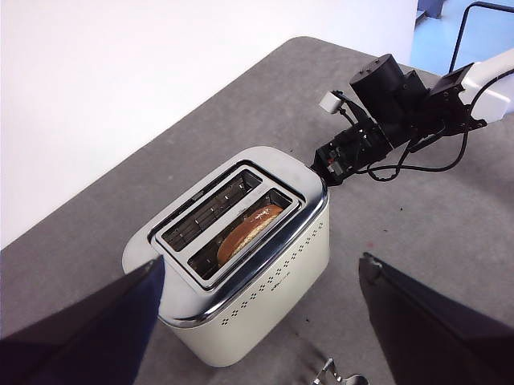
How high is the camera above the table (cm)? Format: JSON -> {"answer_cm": 52.9}
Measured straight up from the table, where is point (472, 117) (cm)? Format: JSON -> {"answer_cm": 19.7}
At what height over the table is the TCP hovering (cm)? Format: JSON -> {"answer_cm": 41.1}
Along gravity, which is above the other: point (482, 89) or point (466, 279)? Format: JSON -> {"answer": "point (482, 89)"}
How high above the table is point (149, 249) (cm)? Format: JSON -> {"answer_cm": 18.3}
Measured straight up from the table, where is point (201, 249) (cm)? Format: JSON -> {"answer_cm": 17.9}
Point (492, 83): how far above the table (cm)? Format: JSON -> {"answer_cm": 24.3}
